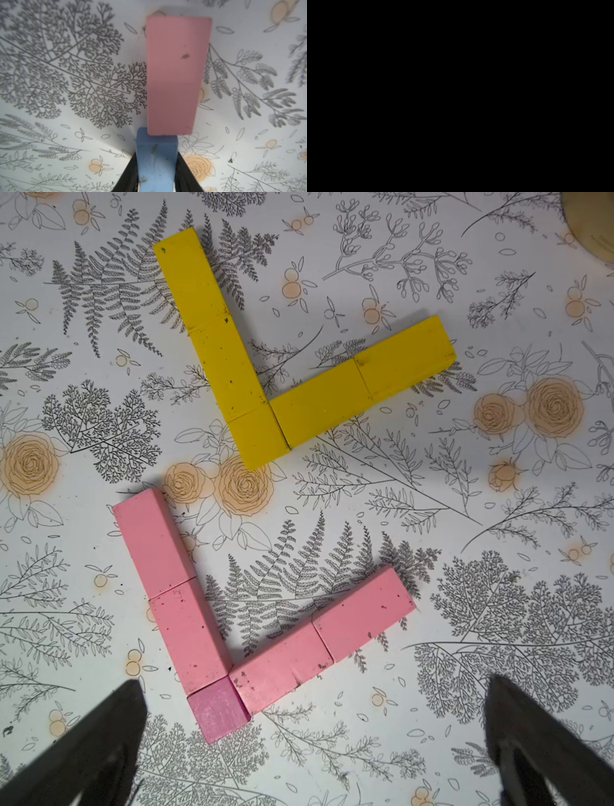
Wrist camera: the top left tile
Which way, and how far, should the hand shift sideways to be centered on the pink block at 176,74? Maybe 1.1 centimeters to the right.
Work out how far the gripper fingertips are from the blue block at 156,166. Looks like 1.7 centimeters.
